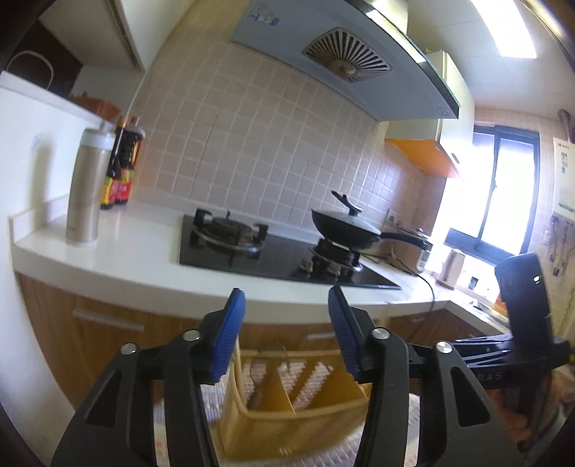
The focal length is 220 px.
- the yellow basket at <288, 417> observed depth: 12.7 centimeters
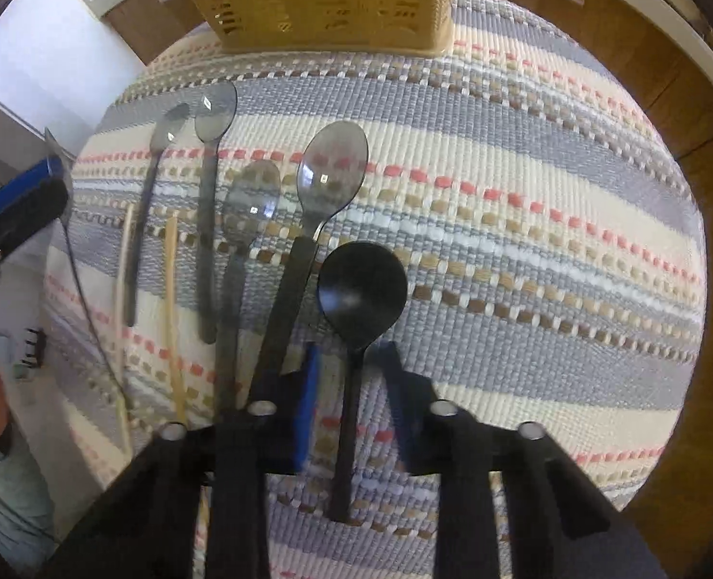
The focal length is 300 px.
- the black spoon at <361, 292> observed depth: 12.4 centimeters
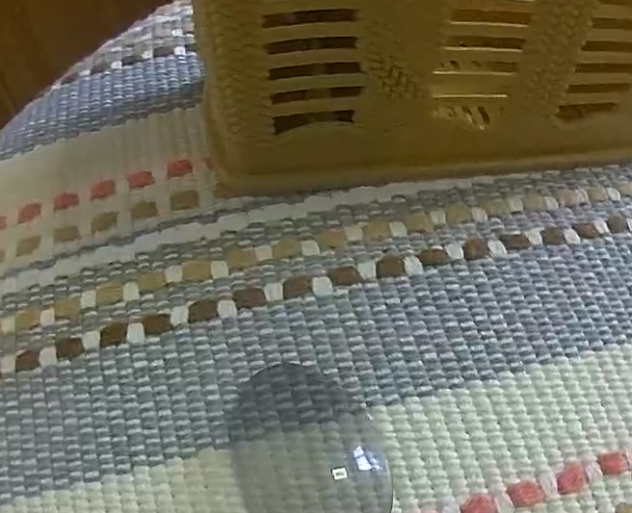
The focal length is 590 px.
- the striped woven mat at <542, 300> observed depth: 15.7 centimeters
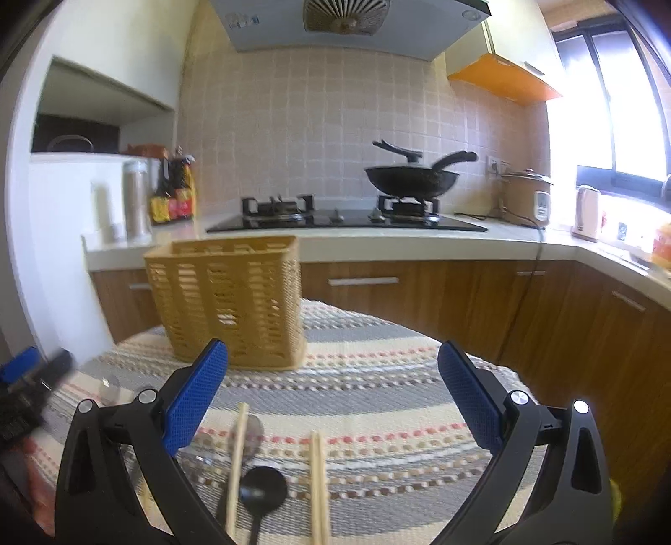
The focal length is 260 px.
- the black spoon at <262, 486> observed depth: 13.8 centimeters
